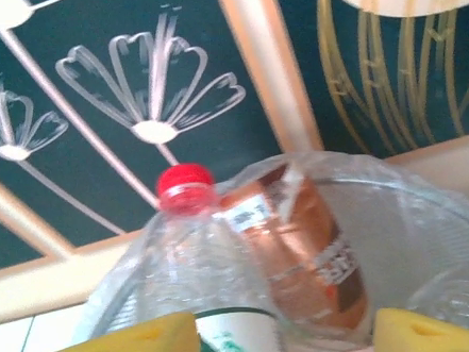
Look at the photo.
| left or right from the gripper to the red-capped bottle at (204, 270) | Left. |
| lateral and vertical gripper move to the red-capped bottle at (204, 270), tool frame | Left 39 mm and down 63 mm. |
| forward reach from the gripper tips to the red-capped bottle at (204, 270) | 100 mm. |
